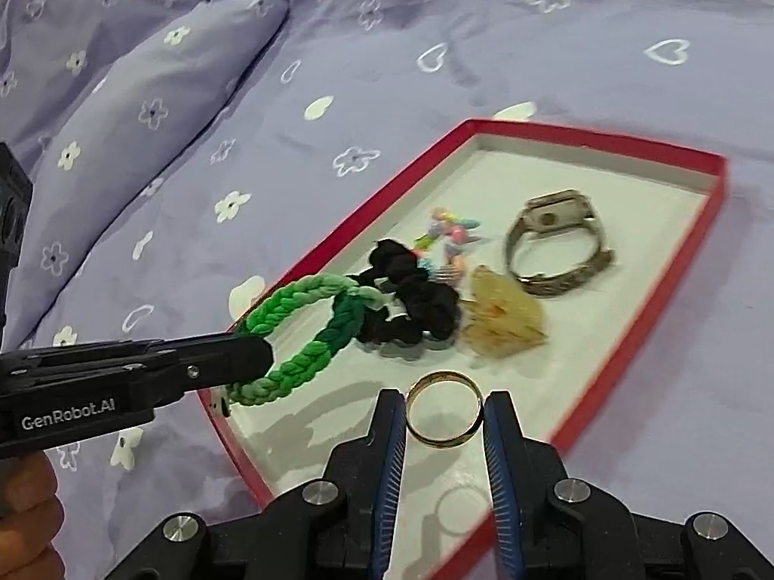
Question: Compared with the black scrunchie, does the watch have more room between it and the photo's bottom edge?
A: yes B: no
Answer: A: yes

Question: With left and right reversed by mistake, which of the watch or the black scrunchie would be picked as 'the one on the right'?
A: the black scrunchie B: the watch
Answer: A: the black scrunchie

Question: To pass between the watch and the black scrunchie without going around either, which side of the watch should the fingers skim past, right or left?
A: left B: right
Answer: A: left

